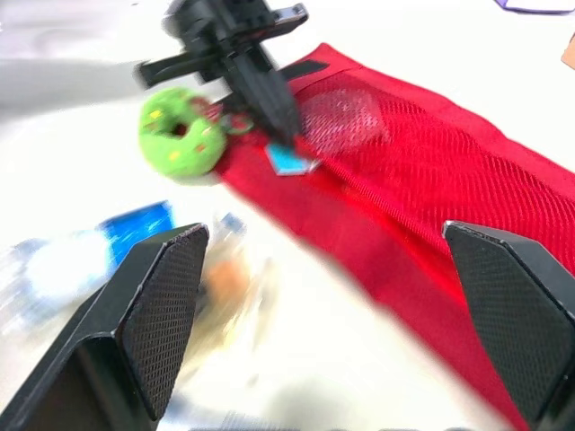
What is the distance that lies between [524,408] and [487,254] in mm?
31

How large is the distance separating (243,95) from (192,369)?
16.0 cm

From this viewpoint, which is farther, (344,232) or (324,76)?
(324,76)

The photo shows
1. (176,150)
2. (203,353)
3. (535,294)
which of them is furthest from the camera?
(176,150)

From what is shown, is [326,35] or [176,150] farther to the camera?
[326,35]

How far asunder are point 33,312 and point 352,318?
15.5cm

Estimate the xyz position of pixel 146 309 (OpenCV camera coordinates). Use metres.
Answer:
(-0.027, 0.017, 0.065)

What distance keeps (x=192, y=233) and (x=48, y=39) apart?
0.348 m

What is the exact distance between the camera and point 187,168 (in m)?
0.218

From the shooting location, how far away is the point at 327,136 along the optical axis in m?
0.235

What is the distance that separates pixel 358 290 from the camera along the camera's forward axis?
0.181 metres

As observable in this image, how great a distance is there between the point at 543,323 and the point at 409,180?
0.518 feet

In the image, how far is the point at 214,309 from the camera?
15.8cm

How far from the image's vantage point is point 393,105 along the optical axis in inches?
10.26

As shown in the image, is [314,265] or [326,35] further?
[326,35]

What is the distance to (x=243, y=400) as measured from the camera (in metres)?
0.149

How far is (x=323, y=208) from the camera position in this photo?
204mm

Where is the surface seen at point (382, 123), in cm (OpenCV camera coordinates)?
(6.5, -6.5, 24.5)

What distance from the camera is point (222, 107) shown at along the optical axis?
23.7 cm

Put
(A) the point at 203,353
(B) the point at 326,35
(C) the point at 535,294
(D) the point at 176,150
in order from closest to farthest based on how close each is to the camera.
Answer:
1. (C) the point at 535,294
2. (A) the point at 203,353
3. (D) the point at 176,150
4. (B) the point at 326,35

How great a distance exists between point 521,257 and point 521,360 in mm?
20

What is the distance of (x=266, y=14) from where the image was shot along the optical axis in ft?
0.695

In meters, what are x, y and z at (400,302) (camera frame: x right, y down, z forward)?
(0.054, 0.042, 0.168)
